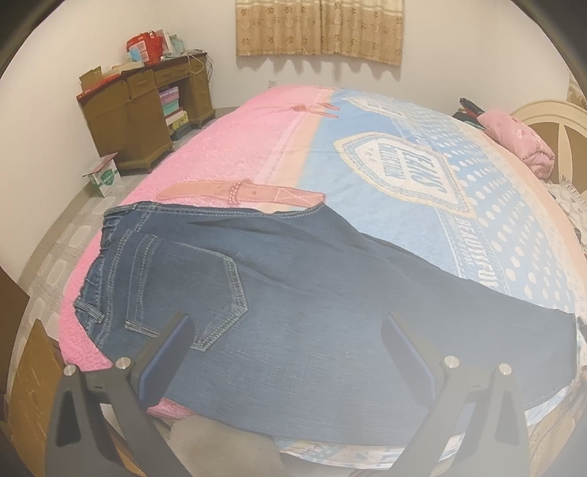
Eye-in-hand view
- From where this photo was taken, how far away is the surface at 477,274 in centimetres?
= 24.9
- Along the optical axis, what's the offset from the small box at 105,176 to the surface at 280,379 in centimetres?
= -97.2
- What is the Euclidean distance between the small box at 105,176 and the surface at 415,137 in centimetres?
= 182.0
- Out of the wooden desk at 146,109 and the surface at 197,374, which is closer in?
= surface at 197,374
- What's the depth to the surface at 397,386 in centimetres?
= 17.2
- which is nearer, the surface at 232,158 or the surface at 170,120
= surface at 232,158
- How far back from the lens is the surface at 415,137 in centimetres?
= 59.2
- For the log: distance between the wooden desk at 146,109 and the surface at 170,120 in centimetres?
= 41.3
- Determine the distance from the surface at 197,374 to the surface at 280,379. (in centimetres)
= 8.1
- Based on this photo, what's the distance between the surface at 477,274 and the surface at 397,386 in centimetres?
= 22.0
